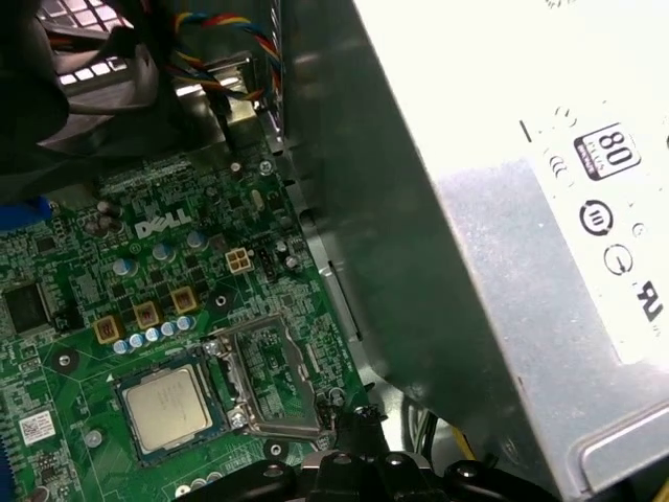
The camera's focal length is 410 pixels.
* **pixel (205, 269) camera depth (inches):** 8.0
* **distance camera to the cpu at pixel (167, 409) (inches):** 7.4
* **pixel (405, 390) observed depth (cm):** 15.6
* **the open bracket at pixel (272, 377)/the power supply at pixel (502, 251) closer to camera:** power supply
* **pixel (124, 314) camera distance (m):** 0.194
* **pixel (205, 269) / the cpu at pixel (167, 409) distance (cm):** 6.7
